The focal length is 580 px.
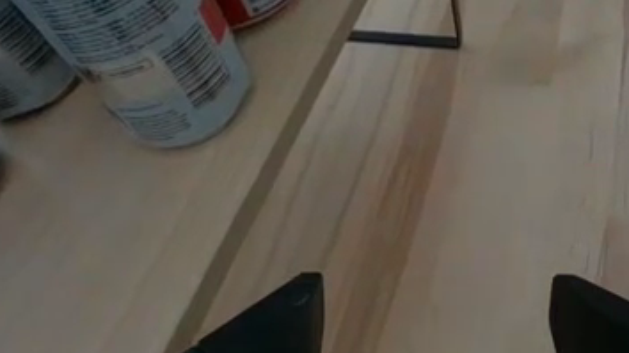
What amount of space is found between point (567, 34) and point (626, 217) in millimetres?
164

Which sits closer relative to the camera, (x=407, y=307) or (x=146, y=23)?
(x=146, y=23)

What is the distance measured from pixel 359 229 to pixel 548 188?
12.1cm

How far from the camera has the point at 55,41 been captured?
204 millimetres

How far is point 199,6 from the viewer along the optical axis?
21.0 centimetres

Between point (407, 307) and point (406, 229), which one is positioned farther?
point (406, 229)

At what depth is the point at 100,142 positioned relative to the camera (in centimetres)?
25.2

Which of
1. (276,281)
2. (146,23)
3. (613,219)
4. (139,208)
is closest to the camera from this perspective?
(146,23)

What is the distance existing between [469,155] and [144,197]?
224 millimetres

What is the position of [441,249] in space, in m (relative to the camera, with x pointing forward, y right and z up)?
(0.339, 0.077, -0.044)

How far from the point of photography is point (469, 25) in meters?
0.450

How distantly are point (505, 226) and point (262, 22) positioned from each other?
0.599 ft

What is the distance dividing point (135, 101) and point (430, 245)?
0.196m

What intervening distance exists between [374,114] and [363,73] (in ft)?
0.151

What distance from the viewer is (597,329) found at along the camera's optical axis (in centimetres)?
8.1

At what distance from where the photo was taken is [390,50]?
0.459 metres

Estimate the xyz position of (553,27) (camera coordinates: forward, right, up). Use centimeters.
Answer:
(42.2, 18.1, 11.4)

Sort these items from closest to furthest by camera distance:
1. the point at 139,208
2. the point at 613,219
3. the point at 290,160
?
the point at 139,208
the point at 613,219
the point at 290,160

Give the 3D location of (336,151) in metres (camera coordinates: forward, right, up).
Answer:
(0.411, 0.017, 0.017)

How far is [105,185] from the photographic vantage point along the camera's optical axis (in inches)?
9.29

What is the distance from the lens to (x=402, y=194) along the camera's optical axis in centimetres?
37.2

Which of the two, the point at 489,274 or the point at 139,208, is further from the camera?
the point at 489,274

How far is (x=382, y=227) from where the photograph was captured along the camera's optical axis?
0.361 metres
